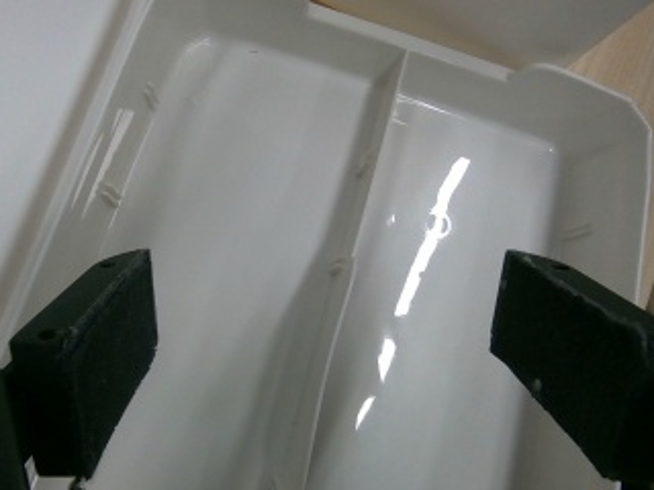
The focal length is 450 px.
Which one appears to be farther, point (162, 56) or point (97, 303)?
point (162, 56)

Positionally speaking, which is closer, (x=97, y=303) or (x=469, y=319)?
(x=97, y=303)

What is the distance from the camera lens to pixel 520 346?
3.69 inches

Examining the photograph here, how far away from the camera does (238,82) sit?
166 millimetres

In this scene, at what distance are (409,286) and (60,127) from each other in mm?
126

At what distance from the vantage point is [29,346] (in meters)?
0.059

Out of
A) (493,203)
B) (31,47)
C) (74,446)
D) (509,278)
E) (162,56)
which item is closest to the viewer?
(74,446)

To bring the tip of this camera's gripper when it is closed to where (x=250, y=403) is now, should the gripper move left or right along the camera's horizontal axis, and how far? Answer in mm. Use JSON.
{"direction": "left", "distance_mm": 25}

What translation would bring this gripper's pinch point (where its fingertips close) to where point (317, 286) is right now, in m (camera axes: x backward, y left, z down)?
(-0.043, 0.003, 0.007)

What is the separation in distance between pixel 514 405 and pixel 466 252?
0.185ft

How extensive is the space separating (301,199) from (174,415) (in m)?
0.086

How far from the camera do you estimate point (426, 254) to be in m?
0.167

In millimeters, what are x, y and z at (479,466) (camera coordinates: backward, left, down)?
(-156, -52, 76)

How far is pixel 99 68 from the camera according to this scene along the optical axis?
133mm

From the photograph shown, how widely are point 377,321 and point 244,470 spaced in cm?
6.6

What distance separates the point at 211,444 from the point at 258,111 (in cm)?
11.8

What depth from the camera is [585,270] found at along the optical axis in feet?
0.532

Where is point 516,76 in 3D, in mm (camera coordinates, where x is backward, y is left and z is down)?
(-160, -65, -59)

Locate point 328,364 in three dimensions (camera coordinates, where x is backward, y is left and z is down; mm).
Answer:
(-149, 0, 40)

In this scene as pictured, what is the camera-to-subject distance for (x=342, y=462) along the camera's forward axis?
148 millimetres

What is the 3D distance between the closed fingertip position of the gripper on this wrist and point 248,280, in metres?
0.047

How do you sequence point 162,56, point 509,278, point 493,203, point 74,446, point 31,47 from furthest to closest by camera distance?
point 493,203
point 162,56
point 31,47
point 509,278
point 74,446

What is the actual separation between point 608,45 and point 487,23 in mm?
87

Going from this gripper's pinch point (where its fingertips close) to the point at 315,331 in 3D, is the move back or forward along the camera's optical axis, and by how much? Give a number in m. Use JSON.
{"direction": "forward", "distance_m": 0.040}

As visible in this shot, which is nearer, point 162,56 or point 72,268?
point 72,268

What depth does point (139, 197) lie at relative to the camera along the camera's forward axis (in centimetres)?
15.1

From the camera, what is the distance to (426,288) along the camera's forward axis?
6.49 inches
